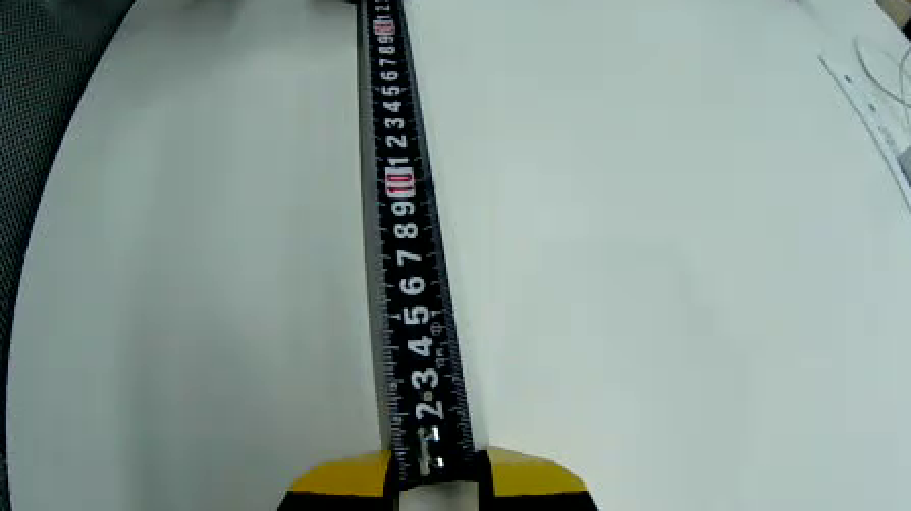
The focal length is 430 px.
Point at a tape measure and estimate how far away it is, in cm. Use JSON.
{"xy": [414, 330], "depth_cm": 13.0}
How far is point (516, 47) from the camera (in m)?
0.204
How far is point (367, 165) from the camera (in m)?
0.164
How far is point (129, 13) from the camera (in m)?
0.248
